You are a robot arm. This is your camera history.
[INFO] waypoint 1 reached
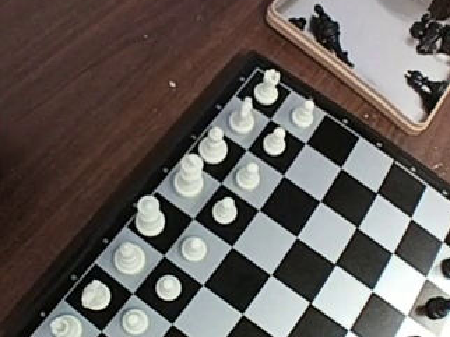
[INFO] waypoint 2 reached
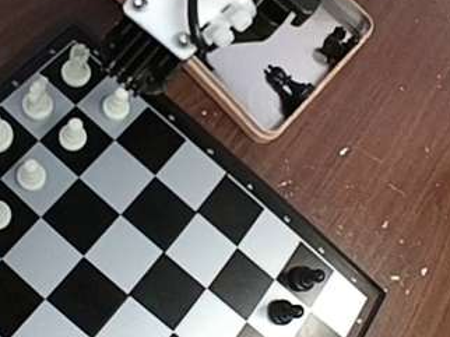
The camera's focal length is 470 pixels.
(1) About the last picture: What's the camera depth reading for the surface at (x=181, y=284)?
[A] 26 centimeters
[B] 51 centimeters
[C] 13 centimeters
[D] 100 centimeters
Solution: A
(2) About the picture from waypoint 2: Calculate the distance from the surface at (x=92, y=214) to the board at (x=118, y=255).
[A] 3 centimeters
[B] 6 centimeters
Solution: A
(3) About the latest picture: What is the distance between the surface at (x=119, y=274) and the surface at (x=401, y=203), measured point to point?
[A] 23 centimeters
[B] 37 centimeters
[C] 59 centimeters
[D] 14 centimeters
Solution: A
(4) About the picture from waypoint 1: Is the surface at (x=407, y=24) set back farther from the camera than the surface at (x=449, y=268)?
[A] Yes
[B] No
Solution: A
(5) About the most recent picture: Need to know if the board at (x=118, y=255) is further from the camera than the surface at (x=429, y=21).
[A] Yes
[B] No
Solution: B
